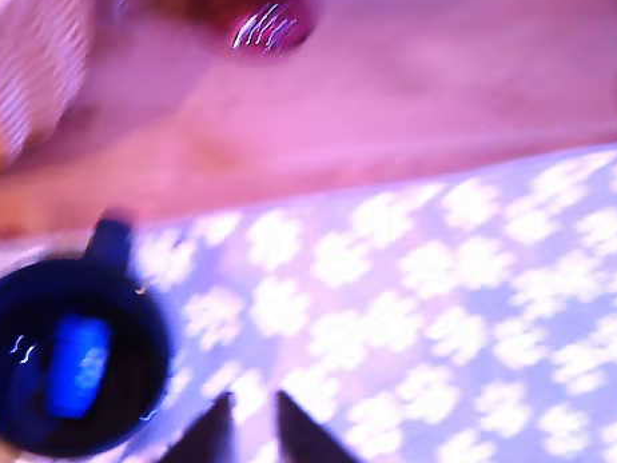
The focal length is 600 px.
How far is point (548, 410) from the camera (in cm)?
36.2
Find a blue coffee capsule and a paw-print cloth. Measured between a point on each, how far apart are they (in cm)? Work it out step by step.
Blue coffee capsule: pixel (80, 356), depth ~ 28.3 cm
Paw-print cloth: pixel (457, 320), depth ~ 37.1 cm
Gap across the image ~ 21.0 cm
Depth gap = 37.1 - 28.3 = 8.8 cm
Total distance = sqrt(gap across the image**2 + depth gap**2) = sqrt(21.0**2 + 8.8**2) = 22.8 cm
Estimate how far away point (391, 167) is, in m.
0.402
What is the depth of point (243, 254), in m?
0.357
